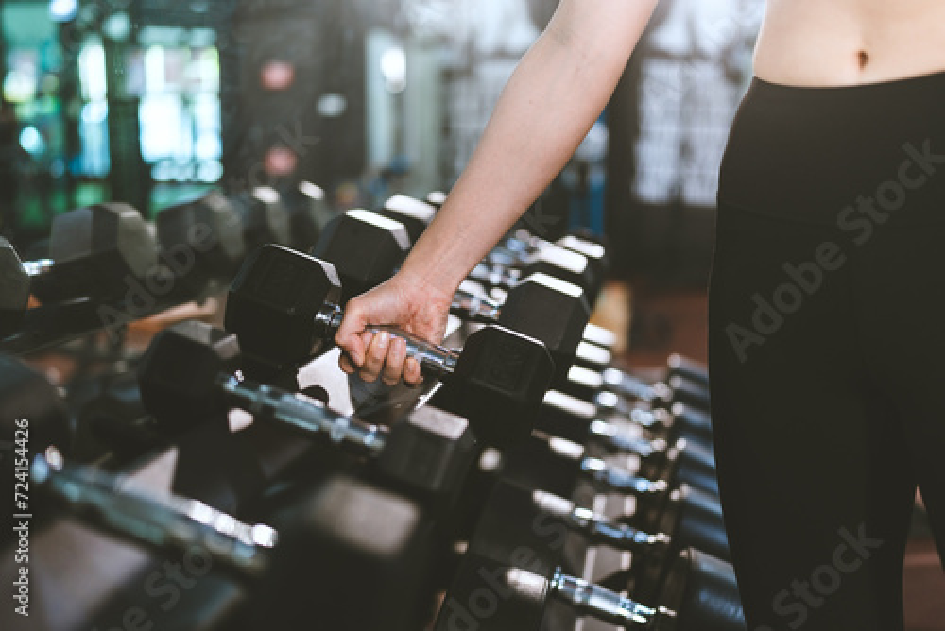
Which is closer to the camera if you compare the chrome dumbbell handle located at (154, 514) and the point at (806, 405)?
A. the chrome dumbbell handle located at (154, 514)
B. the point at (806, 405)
A. the chrome dumbbell handle located at (154, 514)
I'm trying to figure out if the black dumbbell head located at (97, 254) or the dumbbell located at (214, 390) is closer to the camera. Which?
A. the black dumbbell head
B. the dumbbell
B. the dumbbell
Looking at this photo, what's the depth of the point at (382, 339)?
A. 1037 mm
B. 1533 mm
A. 1037 mm
